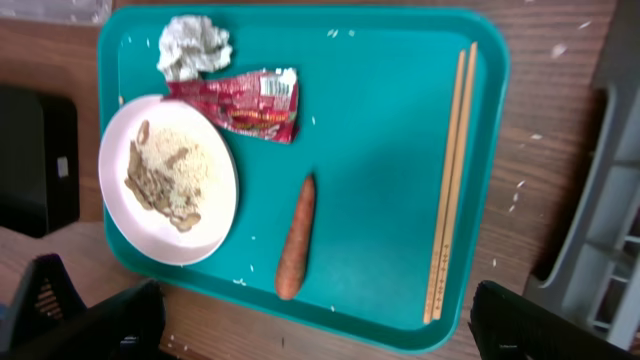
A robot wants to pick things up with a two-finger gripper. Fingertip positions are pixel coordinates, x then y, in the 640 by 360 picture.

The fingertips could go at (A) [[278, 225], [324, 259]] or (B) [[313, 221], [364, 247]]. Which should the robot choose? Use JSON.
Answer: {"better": "A", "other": "finger_hits_object"}

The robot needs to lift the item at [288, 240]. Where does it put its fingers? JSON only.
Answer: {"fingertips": [[281, 228], [321, 244]]}

